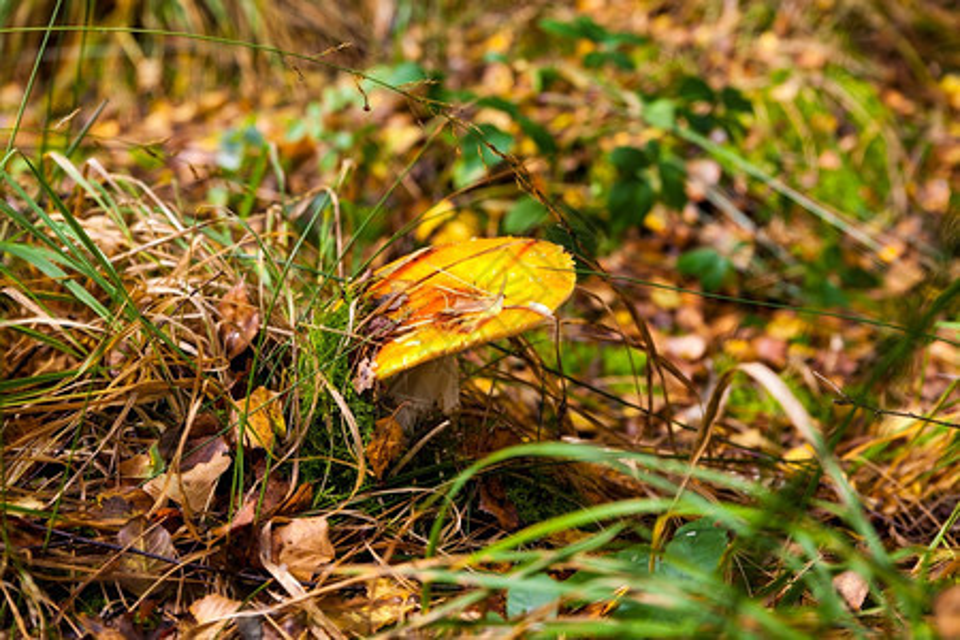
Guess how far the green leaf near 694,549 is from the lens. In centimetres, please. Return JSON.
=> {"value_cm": 64.9}
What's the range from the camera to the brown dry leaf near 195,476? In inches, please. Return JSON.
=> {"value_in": 27.4}
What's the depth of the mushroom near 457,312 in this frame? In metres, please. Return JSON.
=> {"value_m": 0.666}
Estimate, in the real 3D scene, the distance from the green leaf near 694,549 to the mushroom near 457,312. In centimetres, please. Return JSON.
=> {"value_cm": 16.7}
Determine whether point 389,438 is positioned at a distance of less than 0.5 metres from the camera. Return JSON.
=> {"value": false}
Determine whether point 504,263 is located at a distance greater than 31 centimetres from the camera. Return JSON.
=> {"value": true}
